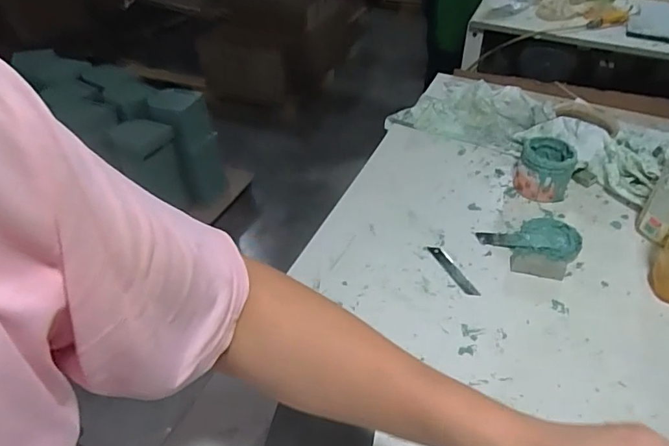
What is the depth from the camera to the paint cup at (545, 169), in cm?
79.0
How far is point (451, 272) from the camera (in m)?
0.665
